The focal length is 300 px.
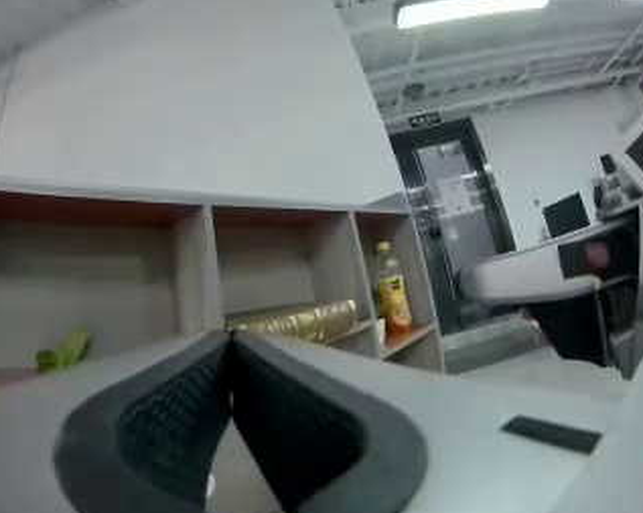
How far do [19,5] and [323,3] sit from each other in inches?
71.54

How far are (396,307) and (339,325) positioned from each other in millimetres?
309

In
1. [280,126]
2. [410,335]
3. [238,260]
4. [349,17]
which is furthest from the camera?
[349,17]

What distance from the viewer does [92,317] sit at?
350mm

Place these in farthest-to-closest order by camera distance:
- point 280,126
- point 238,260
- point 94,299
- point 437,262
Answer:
point 437,262
point 280,126
point 238,260
point 94,299

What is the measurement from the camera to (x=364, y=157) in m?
0.92

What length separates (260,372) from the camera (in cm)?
10.0

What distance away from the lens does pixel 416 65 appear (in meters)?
2.44

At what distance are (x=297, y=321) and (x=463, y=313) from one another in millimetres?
3520

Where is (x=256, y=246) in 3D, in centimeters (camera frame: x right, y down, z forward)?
(-12.1, -1.7, 58.1)

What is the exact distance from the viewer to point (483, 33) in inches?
89.57

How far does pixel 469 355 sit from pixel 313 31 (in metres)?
3.18

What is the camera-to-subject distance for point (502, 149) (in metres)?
3.60

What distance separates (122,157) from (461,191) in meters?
3.63

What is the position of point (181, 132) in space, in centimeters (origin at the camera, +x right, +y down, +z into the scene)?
(-48.9, -43.9, 95.3)

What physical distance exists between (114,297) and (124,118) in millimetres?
988

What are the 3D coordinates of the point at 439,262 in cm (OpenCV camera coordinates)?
(130.9, 9.2, 357.5)

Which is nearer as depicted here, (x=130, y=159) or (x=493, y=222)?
(x=130, y=159)

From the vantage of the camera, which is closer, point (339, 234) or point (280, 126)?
point (339, 234)

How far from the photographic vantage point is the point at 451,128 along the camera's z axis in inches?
145.45

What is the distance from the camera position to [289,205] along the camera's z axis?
1.587 ft

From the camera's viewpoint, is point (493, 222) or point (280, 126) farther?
point (493, 222)

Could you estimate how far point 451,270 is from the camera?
11.691ft
